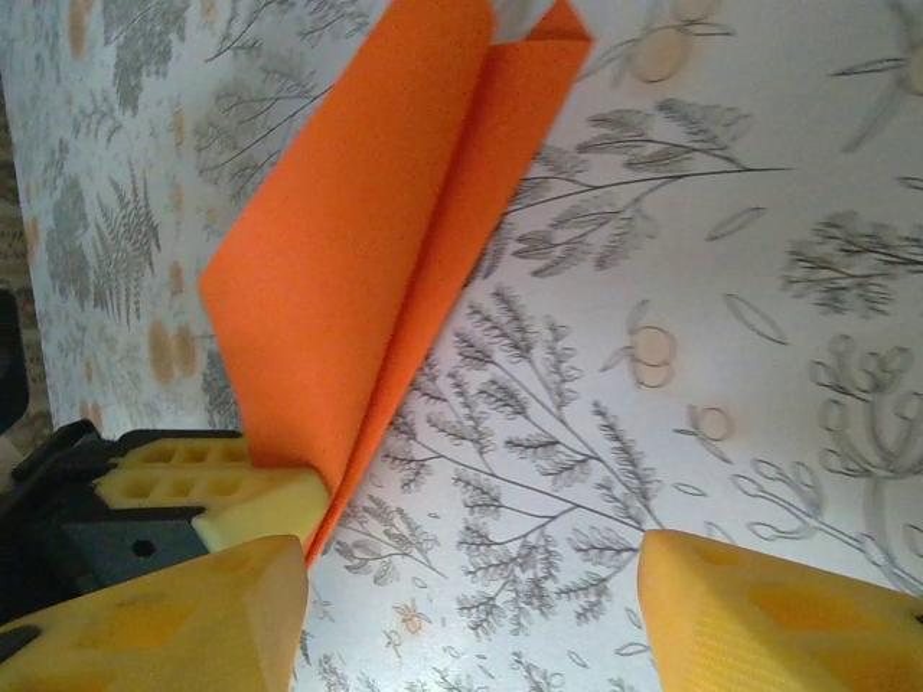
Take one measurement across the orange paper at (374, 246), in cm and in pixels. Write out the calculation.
Real span ≈ 5.8 cm
Edge pixels: (263, 187), (459, 292)
Apparent span = √((459 - 263)² + (292 - 187)²) = 222 px
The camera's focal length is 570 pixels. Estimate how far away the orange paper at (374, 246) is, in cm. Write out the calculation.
Distance = focal length × real span / apparent span = 570 × 5.8 / 222 = 14.9 cm
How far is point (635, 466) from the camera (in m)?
0.129
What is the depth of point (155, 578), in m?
0.074
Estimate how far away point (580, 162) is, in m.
0.129
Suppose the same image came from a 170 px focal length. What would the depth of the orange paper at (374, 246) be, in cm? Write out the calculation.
Distance = focal length × real span / apparent span = 170 × 5.8 / 222 = 4.4 cm
